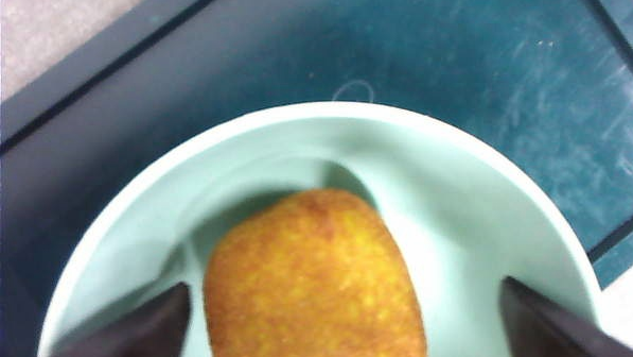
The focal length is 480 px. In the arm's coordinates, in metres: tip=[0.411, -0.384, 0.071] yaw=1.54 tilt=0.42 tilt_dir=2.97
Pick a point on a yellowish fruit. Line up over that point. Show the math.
Yellowish fruit: at (316, 311)
Where the gripper would land: (351, 292)
Error right in the picture ≈ -0.009 m
Error up in the picture ≈ -0.002 m
Picture right, in the arm's axes = (cos(yaw), sin(yaw)) = (cos(1.54), sin(1.54)) = (0.031, 1.000)
Picture up, in the arm's axes = (-sin(yaw), cos(yaw)) = (-1.000, 0.031)
Move = error right * picture right + error up * picture up = -0.009 * (0.031, 1.000) + (-0.002) * (-1.000, 0.031) = (0.002, -0.009) m
Target = tip + move = (0.411, -0.384) + (0.002, -0.009) = (0.413, -0.393) m
Distance to move = sqrt(0.002^2 + (-0.009)^2) = 0.009 m
Lined up before moving (within 0.02 m)? 0.009 < 0.02, so yes
